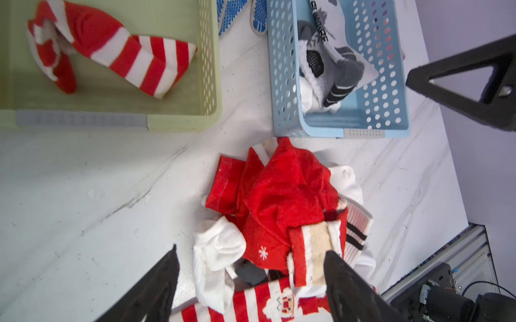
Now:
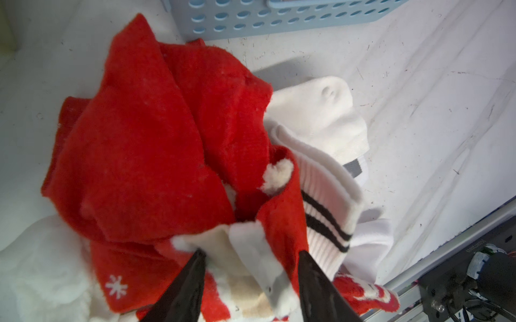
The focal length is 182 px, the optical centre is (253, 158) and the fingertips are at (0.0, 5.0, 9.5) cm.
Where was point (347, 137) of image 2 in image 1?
[354, 195]
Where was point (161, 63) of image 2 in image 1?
[297, 157]
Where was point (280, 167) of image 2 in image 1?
[343, 203]
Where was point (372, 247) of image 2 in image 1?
[364, 267]
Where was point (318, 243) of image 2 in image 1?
[347, 247]
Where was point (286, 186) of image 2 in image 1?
[345, 211]
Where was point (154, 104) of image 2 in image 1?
[296, 172]
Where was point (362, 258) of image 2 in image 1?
[360, 272]
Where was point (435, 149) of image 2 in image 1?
[393, 210]
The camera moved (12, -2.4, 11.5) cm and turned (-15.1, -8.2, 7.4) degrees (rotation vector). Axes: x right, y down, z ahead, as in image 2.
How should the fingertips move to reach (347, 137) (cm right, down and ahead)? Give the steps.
In image 1: (354, 195)
Lens distortion: small
With the camera's turn undone = (354, 195) rotated by (15.1, 8.2, -7.4) degrees = (391, 132)
Parallax in x = 391 - 347 = 44 px
Pixels from centre = 391 - 253 = 138 px
Depth = (focal length * move right - pixels from centre * move ahead) / parallax = (182 * 12 - 138 * 11.5) / 44 = (2184 - 1587) / 44 = 597 / 44 = 13.6 cm
Right of the camera = (x - centre x) * depth / focal length = (347 - 253) * 13.6 / 182 = 7.0 cm
Down from the camera = (y - centre y) * depth / focal length = (137 - 158) * 13.6 / 182 = -1.6 cm
Offset = (right, down, depth) - fingertips = (7.0, -1.6, 13.6) - (0.0, 5.0, 9.5) = (7.0, -6.6, 4.1) cm
Would closing now pinch that exact spot? no
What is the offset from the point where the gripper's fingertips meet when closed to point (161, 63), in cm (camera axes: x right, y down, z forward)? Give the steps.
In image 1: (297, 157)
Lens distortion: small
With the camera's turn undone = (297, 157) rotated by (15.1, 8.2, -7.4) degrees = (325, 98)
Parallax in x = 325 - 161 = 164 px
Pixels from centre = 325 - 253 = 72 px
Depth = (focal length * move right - pixels from centre * move ahead) / parallax = (182 * 12 - 72 * 11.5) / 164 = (2184 - 828) / 164 = 1356 / 164 = 8.3 cm
Right of the camera: about -4.2 cm
Down from the camera: about -4.0 cm
Offset = (right, down, depth) - fingertips = (-4.2, -4.0, 8.3) - (0.0, 5.0, 9.5) = (-4.2, -9.0, -1.2) cm
Would closing now pinch that exact spot? no
